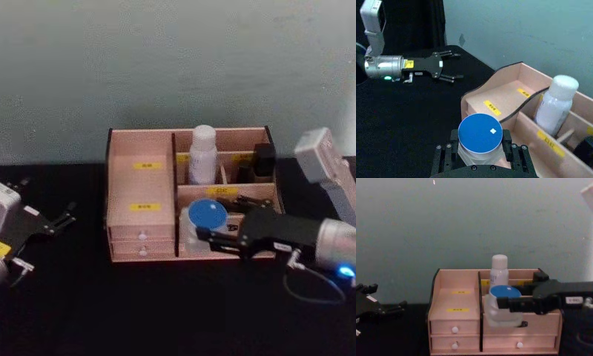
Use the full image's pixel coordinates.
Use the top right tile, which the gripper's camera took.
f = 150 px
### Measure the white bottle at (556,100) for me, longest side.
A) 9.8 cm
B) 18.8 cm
A)

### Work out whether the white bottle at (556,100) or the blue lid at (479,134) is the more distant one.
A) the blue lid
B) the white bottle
B)

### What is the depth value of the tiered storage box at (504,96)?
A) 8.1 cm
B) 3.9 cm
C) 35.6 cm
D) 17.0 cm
C)

